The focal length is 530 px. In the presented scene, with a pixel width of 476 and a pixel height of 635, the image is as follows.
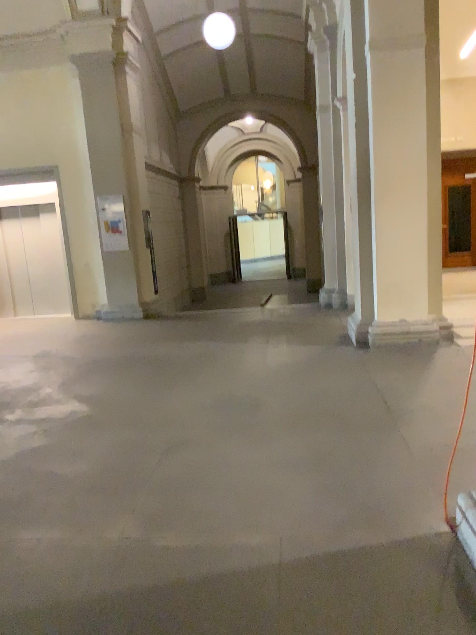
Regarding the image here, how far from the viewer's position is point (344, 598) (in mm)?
2057

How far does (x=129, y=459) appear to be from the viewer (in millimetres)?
3457

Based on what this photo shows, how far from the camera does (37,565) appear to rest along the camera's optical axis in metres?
2.41

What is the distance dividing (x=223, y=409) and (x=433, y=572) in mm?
2329

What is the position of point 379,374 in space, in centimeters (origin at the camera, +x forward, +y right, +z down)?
(482, 130, 59)

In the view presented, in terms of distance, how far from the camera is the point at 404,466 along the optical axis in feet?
10.1

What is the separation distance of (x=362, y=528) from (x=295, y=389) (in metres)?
2.15

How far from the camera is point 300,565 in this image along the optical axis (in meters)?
2.27

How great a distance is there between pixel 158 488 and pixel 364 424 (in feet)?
5.06

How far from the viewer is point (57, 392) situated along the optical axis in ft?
16.3

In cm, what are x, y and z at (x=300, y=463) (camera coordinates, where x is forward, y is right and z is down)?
(321, 38, 93)

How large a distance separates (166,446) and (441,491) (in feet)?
6.01

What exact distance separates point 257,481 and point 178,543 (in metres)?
0.68

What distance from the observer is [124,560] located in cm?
240

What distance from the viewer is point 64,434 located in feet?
13.0

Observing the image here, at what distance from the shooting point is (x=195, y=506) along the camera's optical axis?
2.81 metres

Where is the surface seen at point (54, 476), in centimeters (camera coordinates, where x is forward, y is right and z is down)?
(328, -114, 103)
